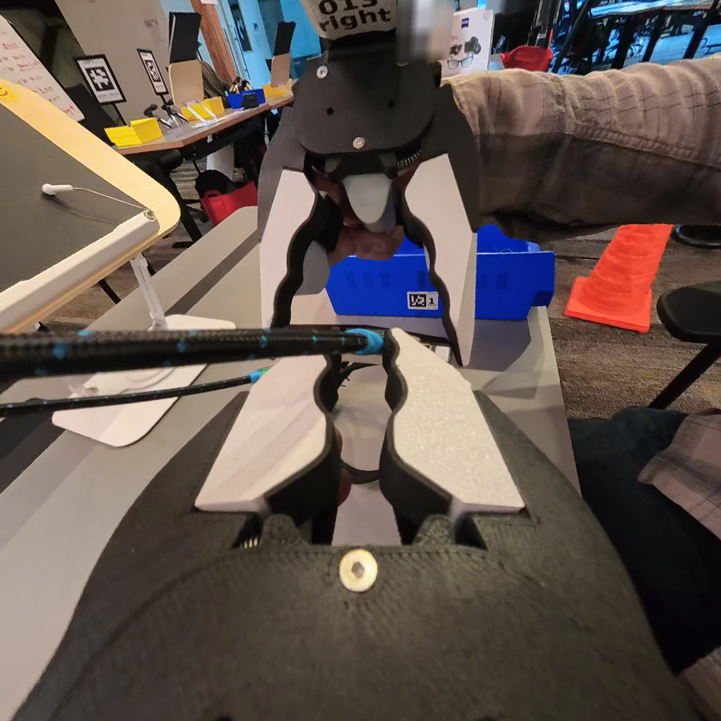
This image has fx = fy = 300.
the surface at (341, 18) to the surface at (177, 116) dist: 318 centimeters
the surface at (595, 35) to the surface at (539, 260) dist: 600 centimeters
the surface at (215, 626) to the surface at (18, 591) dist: 39 centimeters
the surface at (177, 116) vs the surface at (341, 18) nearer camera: The surface at (341, 18)
